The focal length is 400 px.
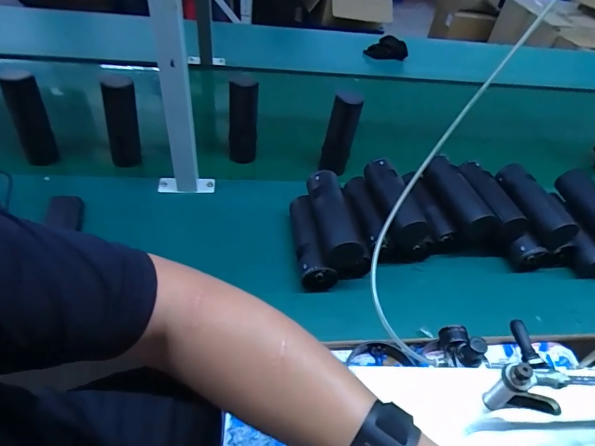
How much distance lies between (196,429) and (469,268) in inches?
19.83

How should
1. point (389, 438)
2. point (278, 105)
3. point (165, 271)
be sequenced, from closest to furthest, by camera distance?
point (389, 438) < point (165, 271) < point (278, 105)

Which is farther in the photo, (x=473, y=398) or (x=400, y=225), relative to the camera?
(x=400, y=225)

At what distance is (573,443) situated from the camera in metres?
0.35

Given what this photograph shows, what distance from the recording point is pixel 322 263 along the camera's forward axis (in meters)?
0.58

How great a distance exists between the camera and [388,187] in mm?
672

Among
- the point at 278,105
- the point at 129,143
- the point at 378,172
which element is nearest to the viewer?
the point at 378,172

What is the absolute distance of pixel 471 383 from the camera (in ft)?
1.25

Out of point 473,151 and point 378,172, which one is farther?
point 473,151

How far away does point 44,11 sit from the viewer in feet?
4.32

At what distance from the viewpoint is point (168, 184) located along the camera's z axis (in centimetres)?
74.9

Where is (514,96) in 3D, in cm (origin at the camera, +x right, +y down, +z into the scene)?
(61.9, -36.0, 115.0)

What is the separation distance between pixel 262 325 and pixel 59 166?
0.67 metres

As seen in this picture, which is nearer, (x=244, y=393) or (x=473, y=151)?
(x=244, y=393)

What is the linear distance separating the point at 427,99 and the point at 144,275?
3.667 ft

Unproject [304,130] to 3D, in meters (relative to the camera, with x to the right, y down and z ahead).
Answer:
(0.015, -0.201, 0.876)

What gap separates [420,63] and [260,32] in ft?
1.71

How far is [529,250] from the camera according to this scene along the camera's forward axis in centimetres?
66.2

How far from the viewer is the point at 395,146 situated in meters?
0.90

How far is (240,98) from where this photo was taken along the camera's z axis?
0.74 meters

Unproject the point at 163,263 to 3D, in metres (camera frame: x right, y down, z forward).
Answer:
(-0.107, 0.033, 0.322)

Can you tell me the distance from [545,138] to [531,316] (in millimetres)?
663

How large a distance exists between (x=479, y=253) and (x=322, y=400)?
0.52 meters
